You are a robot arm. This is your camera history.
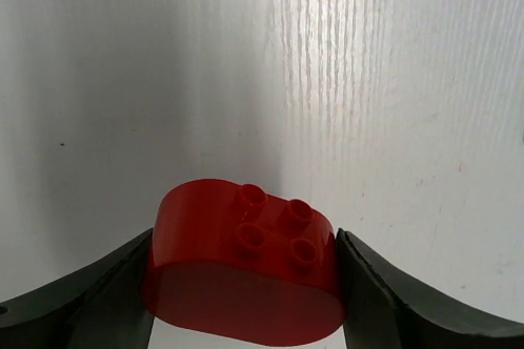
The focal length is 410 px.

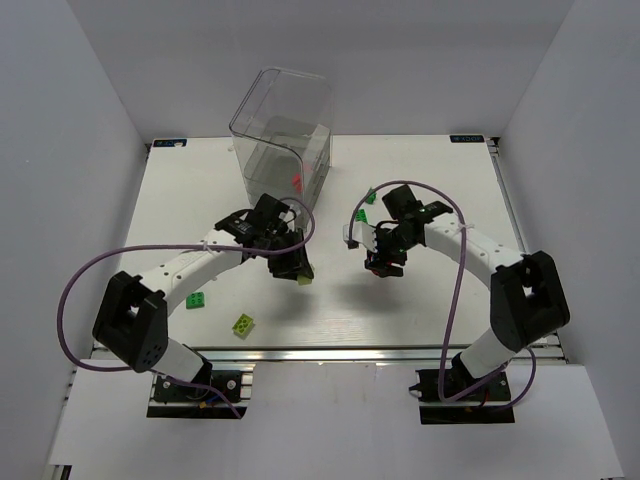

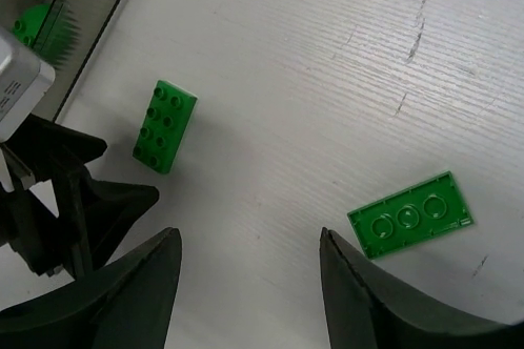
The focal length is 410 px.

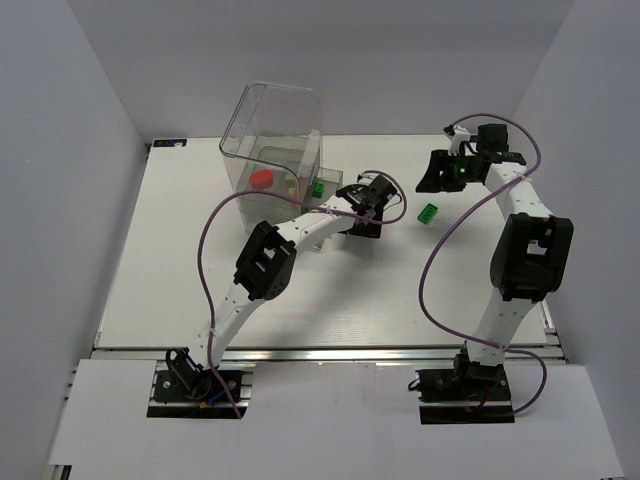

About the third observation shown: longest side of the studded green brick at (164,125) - 6.4 centimetres.
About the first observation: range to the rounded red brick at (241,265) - 10.8 centimetres.
